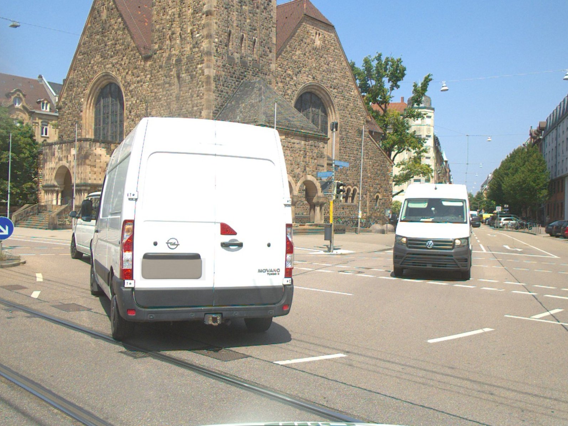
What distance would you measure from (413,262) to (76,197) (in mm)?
37403

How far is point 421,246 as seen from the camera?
1508cm

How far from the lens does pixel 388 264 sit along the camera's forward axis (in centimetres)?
1885

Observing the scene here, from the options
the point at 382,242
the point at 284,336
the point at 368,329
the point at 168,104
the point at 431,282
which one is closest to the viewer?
the point at 284,336

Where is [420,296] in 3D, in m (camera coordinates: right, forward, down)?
(2.65, 11.22, 1.56)

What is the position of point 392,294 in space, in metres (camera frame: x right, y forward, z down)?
(2.16, 11.49, 1.56)

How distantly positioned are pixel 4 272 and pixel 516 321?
441 inches

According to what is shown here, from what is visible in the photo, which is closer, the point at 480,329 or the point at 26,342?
the point at 26,342

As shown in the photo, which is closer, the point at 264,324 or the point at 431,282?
the point at 264,324

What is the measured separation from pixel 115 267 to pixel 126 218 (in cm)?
101

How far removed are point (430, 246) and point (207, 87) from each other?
95.5 ft

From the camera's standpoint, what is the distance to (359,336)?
24.2ft

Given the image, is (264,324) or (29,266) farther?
(29,266)

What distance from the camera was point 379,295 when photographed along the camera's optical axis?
11434mm

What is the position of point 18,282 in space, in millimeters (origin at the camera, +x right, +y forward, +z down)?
(-5503, 11854, 1366)

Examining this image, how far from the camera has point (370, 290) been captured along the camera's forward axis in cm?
1201

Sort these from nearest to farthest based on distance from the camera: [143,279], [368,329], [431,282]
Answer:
[143,279], [368,329], [431,282]

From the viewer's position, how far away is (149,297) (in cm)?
592

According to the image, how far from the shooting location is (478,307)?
394 inches

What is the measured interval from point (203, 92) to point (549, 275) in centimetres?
2989

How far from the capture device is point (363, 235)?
38.4m

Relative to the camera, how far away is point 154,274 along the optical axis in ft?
19.6

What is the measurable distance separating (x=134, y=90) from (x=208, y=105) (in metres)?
9.35
